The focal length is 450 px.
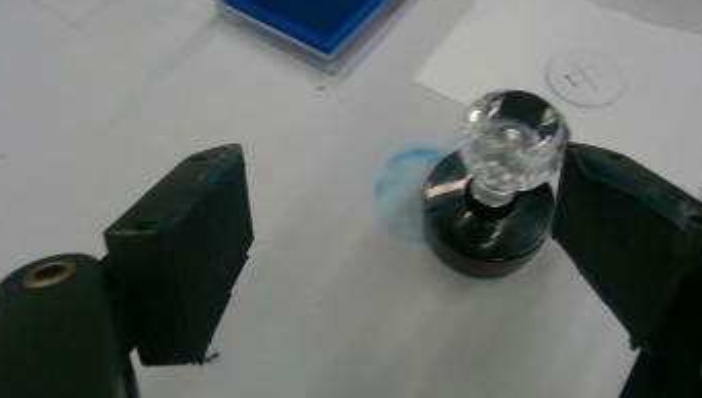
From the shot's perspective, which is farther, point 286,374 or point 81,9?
point 81,9

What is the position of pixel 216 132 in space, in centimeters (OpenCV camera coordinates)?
(-6.8, -3.4, 23.3)

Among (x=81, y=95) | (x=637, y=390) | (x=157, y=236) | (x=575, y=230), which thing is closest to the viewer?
(x=157, y=236)

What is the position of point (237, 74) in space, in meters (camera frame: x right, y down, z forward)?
(-0.062, -0.069, 0.251)

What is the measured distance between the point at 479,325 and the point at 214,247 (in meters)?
0.122

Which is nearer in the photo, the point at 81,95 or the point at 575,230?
the point at 575,230

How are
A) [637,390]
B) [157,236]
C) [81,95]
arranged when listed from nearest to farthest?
[157,236] < [637,390] < [81,95]

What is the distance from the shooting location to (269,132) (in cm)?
23.0

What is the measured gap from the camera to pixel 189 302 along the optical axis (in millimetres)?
80

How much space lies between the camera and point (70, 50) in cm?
27.3

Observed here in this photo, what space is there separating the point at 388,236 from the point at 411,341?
46 millimetres

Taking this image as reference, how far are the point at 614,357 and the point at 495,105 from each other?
109 millimetres

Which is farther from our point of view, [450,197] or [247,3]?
[247,3]

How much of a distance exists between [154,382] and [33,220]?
10.4 cm

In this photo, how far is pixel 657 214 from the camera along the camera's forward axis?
75mm

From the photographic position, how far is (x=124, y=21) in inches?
11.07

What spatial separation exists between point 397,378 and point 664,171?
0.153 m

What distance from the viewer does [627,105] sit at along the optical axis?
0.706 ft

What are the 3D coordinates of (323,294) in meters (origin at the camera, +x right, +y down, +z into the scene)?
(-0.011, 0.040, 0.187)

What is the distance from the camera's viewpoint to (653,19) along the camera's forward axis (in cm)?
23.9

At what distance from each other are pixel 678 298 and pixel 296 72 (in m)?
0.213

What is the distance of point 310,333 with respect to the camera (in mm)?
180

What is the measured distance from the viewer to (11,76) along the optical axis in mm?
267
